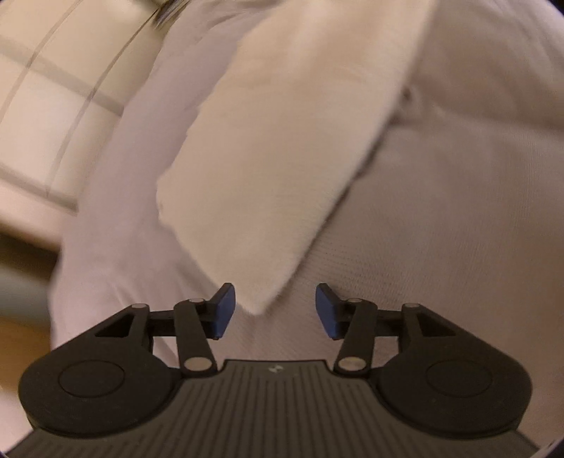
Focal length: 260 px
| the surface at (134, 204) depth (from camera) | 0.38 m |
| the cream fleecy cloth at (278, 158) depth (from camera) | 0.20 m |
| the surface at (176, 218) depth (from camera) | 0.29 m |
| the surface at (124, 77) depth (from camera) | 1.44 m |
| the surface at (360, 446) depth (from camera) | 0.03 m |
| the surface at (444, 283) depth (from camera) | 0.11 m |
